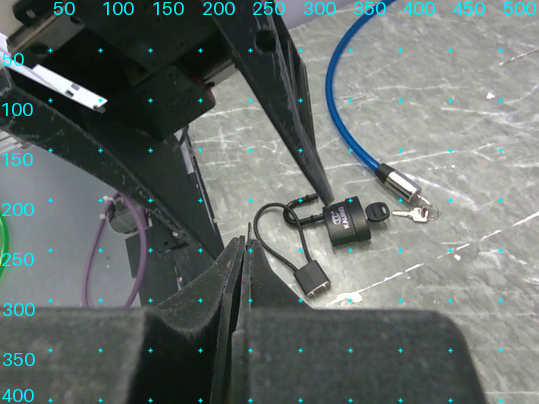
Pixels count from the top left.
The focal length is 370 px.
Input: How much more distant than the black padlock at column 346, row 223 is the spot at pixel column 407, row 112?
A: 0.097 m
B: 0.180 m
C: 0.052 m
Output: A: 0.097 m
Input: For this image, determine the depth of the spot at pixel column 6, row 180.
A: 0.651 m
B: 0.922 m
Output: A: 0.651 m
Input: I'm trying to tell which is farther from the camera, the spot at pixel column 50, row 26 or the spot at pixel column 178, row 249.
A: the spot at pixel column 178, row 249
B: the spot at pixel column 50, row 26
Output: A: the spot at pixel column 178, row 249
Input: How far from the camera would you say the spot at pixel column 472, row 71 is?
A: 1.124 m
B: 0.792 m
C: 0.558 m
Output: C: 0.558 m
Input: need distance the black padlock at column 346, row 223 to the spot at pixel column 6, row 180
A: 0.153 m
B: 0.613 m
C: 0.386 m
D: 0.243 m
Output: B: 0.613 m
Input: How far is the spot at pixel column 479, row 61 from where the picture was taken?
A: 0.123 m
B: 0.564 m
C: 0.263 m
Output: B: 0.564 m
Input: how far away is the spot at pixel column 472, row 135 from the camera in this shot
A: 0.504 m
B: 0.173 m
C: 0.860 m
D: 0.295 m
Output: A: 0.504 m
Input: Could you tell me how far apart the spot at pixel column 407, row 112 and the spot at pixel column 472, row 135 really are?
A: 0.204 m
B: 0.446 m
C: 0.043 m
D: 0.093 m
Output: D: 0.093 m
